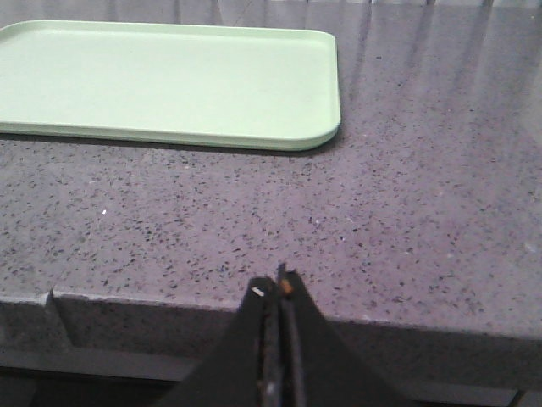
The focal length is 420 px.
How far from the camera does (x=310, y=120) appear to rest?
12.19 inches

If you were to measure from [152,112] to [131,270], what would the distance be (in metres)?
0.163

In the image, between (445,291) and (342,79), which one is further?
(342,79)

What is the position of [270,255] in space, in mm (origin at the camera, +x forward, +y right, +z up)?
(197, 1, -29)

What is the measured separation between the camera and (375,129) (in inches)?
12.00

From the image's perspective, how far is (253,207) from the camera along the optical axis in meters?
0.227

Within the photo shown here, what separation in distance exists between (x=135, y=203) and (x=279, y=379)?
0.164 m

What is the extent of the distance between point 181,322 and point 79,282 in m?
0.048

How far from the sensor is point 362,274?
0.616 feet

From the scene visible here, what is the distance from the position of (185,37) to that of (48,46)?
0.142 meters

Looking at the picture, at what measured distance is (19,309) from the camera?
0.579ft

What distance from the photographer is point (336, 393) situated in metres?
0.063

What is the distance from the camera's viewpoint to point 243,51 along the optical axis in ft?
1.455

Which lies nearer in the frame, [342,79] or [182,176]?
[182,176]

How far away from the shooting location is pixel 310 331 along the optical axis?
8.3cm

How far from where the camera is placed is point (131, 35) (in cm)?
47.1

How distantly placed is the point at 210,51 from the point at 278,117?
0.170 meters

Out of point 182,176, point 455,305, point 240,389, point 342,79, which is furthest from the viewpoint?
point 342,79

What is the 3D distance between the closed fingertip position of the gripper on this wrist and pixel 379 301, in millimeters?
75

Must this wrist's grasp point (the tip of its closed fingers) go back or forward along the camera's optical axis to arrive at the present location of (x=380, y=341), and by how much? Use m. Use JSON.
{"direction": "forward", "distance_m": 0.055}

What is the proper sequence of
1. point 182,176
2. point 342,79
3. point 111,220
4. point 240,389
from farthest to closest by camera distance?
point 342,79, point 182,176, point 111,220, point 240,389

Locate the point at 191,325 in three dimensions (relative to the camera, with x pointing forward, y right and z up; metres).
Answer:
(0.178, -0.033, -0.056)

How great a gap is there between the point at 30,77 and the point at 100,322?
0.911 feet

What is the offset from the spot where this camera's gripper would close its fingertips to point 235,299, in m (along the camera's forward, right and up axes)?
(0.059, -0.017, -0.013)

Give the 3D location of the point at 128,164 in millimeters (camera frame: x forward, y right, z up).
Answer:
(263, -88, 19)

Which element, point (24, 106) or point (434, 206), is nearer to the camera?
point (434, 206)

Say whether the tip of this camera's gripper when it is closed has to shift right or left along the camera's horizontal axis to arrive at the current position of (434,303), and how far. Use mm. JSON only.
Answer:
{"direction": "right", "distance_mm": 66}
